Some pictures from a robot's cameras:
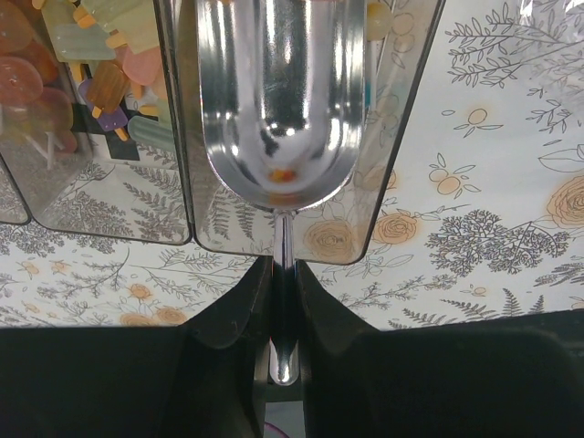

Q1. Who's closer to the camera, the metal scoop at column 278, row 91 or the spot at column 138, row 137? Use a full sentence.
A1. In the comparison between the metal scoop at column 278, row 91 and the spot at column 138, row 137, the closer to the camera is the metal scoop at column 278, row 91.

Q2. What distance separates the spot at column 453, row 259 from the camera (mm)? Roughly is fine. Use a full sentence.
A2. The depth of the spot at column 453, row 259 is 240 mm.

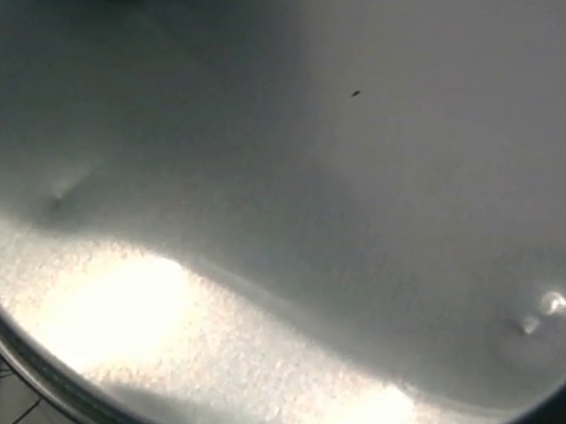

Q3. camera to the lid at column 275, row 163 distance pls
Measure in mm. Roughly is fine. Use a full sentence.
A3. The camera's distance to the lid at column 275, row 163 comes out to 66 mm.

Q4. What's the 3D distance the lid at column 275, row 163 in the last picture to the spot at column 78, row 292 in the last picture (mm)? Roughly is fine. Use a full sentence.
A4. The distance from the lid at column 275, row 163 in the last picture to the spot at column 78, row 292 in the last picture is 24 mm.

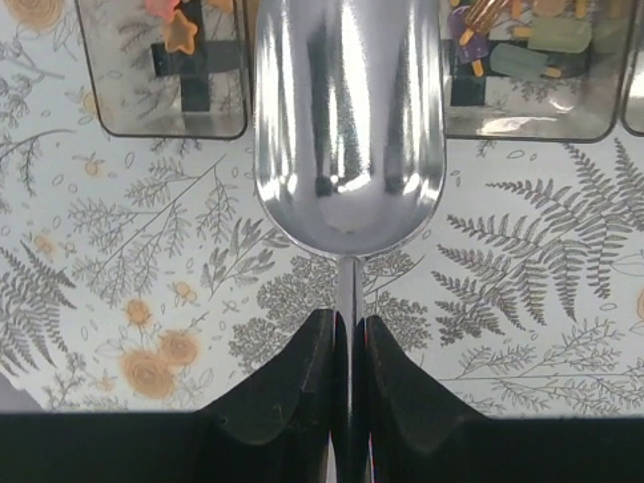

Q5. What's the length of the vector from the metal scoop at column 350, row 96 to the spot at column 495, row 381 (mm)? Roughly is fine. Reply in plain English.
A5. Straight-line distance, the metal scoop at column 350, row 96 to the spot at column 495, row 381: 267 mm.

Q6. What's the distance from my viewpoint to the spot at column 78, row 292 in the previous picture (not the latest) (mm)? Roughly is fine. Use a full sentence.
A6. The range from the camera to the spot at column 78, row 292 in the previous picture (not the latest) is 58 mm.

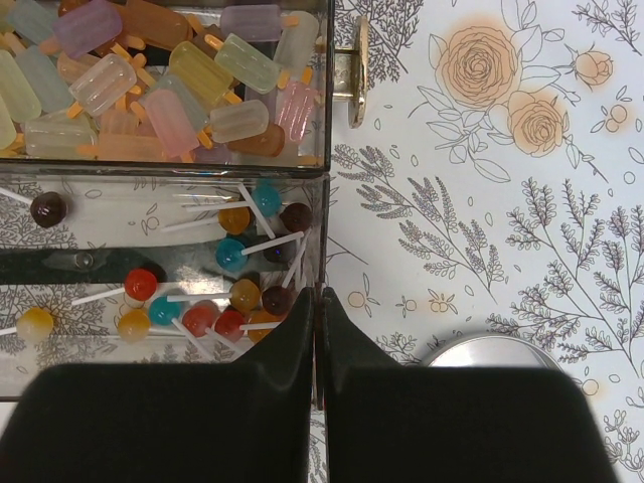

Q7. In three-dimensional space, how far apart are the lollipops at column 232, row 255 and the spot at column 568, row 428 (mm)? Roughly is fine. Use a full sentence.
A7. The 3D distance between the lollipops at column 232, row 255 and the spot at column 568, row 428 comes to 163 mm.

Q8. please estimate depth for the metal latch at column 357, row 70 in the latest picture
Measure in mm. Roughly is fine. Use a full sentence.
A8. Seen from the camera, the metal latch at column 357, row 70 in the latest picture lies at a depth of 168 mm.

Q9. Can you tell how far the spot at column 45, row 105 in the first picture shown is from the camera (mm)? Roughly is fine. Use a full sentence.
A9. Along the camera's viewing axis, the spot at column 45, row 105 in the first picture shown is 179 mm out.

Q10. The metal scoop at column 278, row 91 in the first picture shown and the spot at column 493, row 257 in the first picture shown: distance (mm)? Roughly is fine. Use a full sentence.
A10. The distance separating the metal scoop at column 278, row 91 in the first picture shown and the spot at column 493, row 257 in the first picture shown is roughly 196 mm.

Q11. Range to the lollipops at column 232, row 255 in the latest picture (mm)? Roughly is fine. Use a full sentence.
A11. The camera depth at the lollipops at column 232, row 255 in the latest picture is 182 mm.

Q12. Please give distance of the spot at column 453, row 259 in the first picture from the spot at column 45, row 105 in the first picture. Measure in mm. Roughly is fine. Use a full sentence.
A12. The spot at column 453, row 259 in the first picture and the spot at column 45, row 105 in the first picture sit about 257 mm from each other.

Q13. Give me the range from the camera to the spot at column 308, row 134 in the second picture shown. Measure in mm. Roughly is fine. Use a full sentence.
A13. The camera is separated from the spot at column 308, row 134 in the second picture shown by 68 mm.

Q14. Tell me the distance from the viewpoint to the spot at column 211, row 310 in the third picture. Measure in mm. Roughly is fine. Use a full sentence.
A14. The spot at column 211, row 310 in the third picture has a depth from the camera of 367 mm.

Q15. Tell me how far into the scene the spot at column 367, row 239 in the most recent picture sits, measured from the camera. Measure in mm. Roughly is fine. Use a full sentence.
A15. The spot at column 367, row 239 in the most recent picture appears at a camera distance of 194 mm.

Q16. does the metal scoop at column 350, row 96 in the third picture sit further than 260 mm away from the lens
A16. No.

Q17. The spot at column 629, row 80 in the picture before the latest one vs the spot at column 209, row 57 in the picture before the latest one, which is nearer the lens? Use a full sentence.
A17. Of the spot at column 209, row 57 in the picture before the latest one and the spot at column 629, row 80 in the picture before the latest one, the one nearer the lens is the spot at column 629, row 80 in the picture before the latest one.

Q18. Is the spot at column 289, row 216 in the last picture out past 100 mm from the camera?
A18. Yes.

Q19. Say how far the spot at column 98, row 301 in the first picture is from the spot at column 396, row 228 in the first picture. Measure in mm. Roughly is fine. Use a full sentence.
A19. The distance separating the spot at column 98, row 301 in the first picture and the spot at column 396, row 228 in the first picture is roughly 267 mm.

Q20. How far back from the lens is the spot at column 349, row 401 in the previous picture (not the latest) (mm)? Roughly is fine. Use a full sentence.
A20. The spot at column 349, row 401 in the previous picture (not the latest) appears at a camera distance of 119 mm.

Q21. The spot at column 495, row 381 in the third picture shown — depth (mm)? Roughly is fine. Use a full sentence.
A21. Looking through the camera, the spot at column 495, row 381 in the third picture shown is about 335 mm away.

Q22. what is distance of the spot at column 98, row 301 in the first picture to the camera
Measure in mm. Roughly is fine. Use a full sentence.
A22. The camera is separated from the spot at column 98, row 301 in the first picture by 322 mm.

